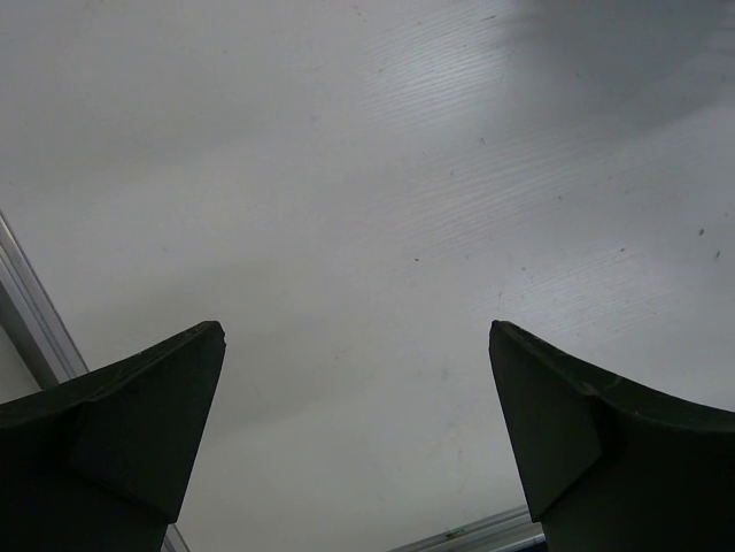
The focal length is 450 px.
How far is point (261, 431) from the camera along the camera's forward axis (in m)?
0.40

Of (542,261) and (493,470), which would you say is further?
(493,470)

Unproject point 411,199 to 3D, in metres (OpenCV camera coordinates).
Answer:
(0.032, -0.065, 0.356)

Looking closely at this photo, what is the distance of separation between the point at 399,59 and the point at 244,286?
21.1 cm

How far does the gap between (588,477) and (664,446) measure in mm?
26

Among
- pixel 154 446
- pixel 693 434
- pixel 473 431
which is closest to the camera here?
pixel 693 434

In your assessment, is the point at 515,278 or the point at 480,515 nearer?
the point at 515,278

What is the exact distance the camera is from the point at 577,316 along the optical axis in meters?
0.39

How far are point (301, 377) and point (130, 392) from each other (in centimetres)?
29.6

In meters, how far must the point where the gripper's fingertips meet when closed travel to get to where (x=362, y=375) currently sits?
0.25

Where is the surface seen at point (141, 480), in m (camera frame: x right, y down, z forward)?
(-0.052, 0.045, 0.101)

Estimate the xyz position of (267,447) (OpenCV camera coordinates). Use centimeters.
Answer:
(-9.3, 14.8, 40.1)

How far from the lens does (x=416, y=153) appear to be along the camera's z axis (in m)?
0.35

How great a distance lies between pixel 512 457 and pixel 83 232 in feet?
1.37

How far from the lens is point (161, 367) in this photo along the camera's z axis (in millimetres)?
110

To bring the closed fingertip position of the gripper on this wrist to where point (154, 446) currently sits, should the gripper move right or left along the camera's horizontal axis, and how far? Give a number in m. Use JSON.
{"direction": "left", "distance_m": 0.046}

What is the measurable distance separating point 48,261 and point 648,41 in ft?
1.62

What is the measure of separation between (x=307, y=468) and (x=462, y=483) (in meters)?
0.15

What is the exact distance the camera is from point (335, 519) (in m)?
0.42

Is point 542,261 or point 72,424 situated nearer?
point 72,424

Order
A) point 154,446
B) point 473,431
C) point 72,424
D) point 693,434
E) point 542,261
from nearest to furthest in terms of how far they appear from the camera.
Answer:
point 693,434 < point 72,424 < point 154,446 < point 542,261 < point 473,431

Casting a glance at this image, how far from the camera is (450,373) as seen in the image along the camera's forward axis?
15.51 inches

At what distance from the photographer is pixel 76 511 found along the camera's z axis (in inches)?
3.13

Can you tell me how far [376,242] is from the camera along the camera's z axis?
1.187ft

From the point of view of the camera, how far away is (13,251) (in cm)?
34.7

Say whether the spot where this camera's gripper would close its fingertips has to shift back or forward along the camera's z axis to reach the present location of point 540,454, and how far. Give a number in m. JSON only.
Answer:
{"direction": "back", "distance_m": 0.042}

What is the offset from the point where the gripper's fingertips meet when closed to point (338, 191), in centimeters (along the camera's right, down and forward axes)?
(-1.9, -8.7, 20.0)
